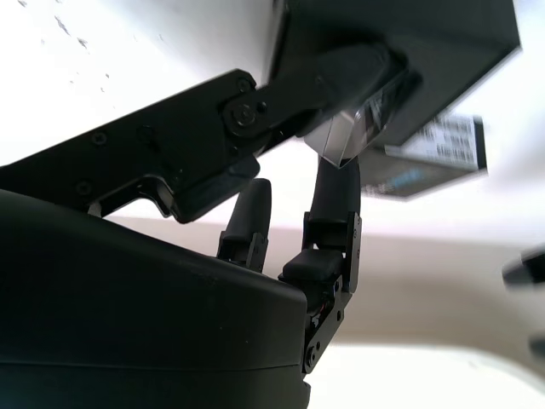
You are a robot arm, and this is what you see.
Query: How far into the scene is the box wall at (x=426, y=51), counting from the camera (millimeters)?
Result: 121 mm
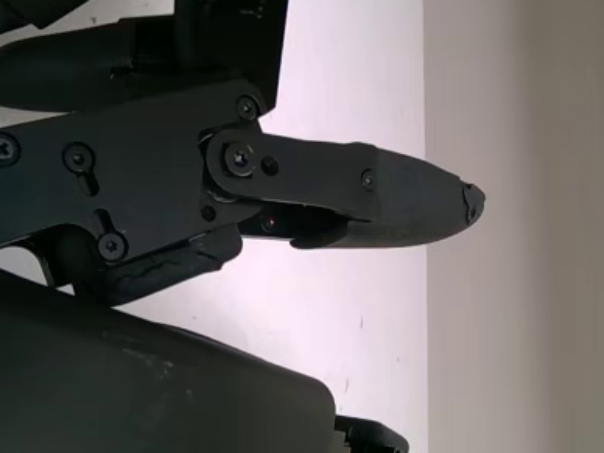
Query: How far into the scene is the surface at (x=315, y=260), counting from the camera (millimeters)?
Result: 350 mm
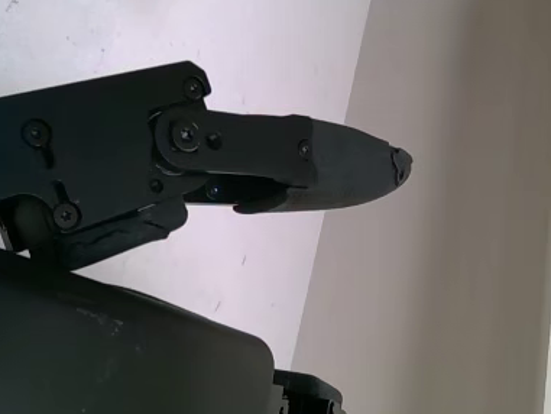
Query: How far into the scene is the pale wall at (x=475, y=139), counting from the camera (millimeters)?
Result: 705 mm
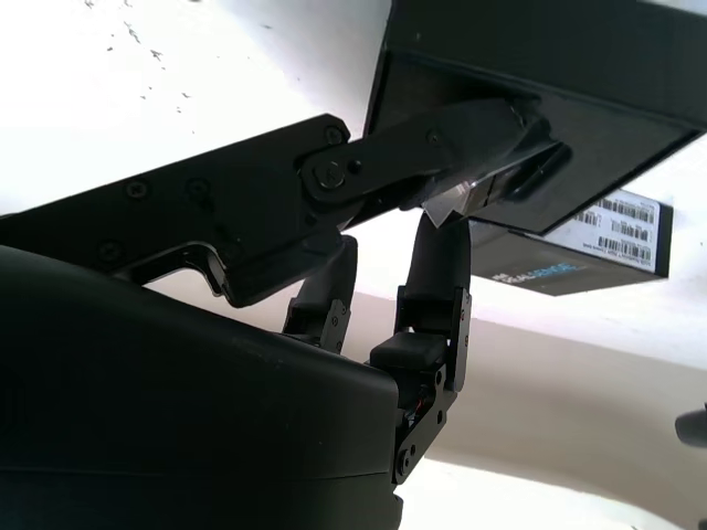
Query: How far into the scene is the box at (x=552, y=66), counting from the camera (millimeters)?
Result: 111 mm
